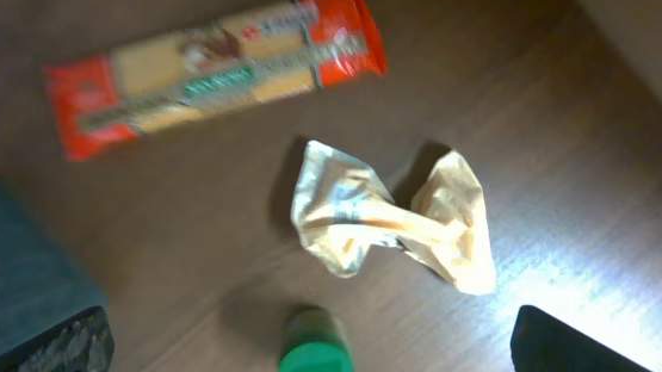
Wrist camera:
Prompt: How far into the scene is the point at [500, 255], counting from the camera (millimetres)?
Response: 408 millimetres.

Prompt: How far into the scene is the point at [645, 198], counting from the camera (millimetres)?
Response: 416 millimetres.

Prompt: How far into the scene is the point at [551, 167], counting from the camera (millimetres)?
Response: 409 millimetres.

Prompt: How far into the scene is the point at [109, 142], counting from the camera (millimetres)?
Response: 366 millimetres.

